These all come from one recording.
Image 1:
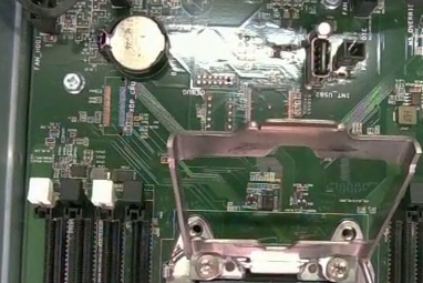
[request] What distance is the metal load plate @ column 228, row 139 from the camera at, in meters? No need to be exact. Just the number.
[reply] 0.16
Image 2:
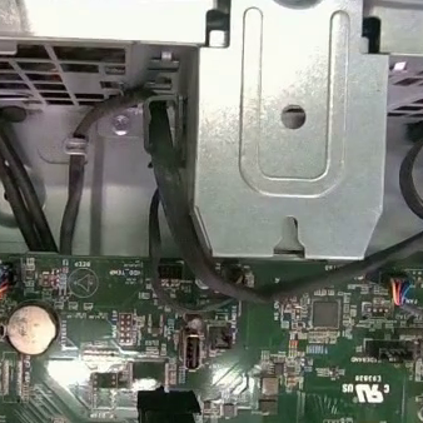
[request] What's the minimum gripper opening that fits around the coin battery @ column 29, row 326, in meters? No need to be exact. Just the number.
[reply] 0.02
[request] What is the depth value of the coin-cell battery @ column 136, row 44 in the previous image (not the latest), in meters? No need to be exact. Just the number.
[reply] 0.16
